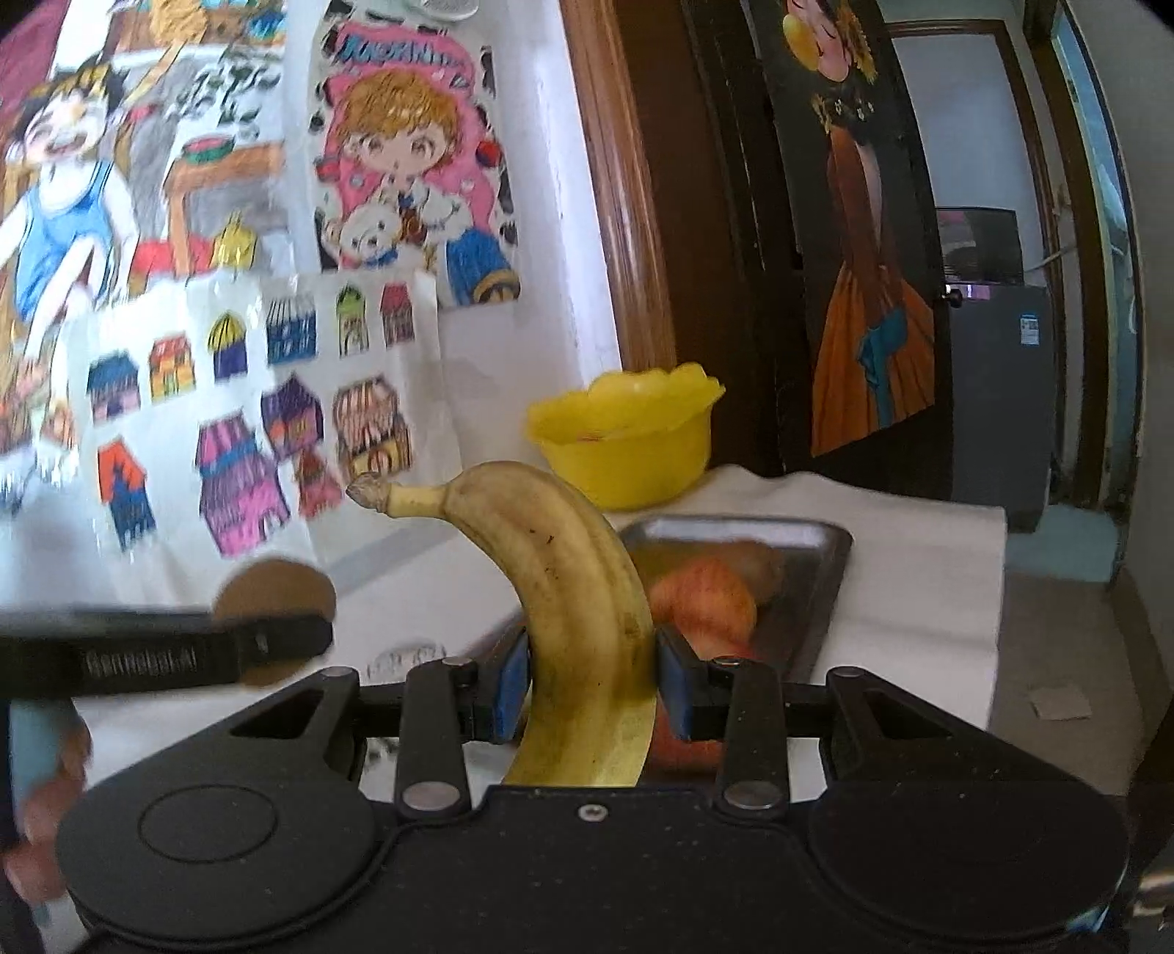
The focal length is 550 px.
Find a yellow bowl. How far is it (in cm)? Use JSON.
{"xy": [629, 439], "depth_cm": 48.8}
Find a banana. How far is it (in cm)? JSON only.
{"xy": [569, 568], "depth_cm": 13.2}
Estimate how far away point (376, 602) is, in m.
0.447
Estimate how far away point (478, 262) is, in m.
0.559
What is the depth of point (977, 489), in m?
1.502
